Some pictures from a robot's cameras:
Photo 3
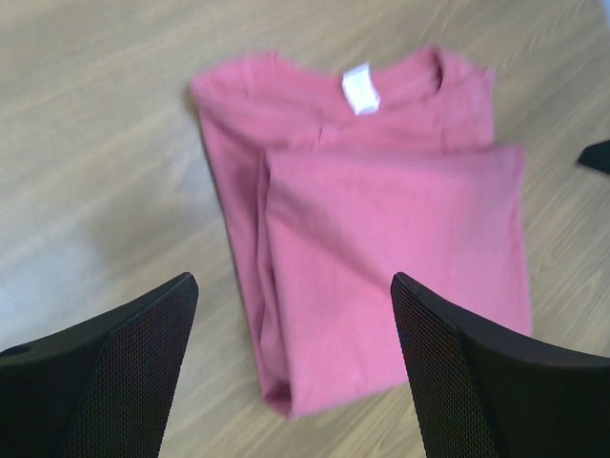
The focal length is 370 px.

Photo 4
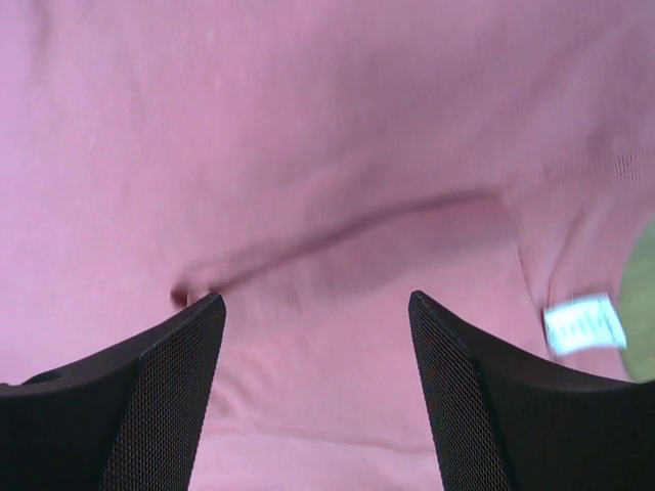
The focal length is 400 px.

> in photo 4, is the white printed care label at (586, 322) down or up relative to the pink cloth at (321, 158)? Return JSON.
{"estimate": "down"}
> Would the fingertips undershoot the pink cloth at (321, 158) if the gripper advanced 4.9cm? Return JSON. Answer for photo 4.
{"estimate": true}
